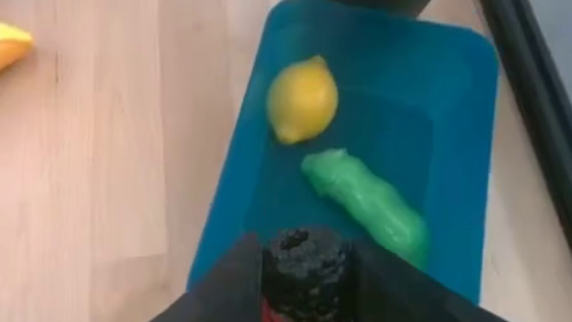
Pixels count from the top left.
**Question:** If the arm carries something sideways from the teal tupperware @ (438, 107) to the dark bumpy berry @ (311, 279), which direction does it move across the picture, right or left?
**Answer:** left

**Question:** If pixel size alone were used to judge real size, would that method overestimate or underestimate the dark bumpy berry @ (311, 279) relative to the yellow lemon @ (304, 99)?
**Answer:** overestimate

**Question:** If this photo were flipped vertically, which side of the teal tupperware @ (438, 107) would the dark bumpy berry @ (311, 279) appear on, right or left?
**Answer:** left

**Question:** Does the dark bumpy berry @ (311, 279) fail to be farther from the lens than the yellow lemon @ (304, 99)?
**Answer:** yes

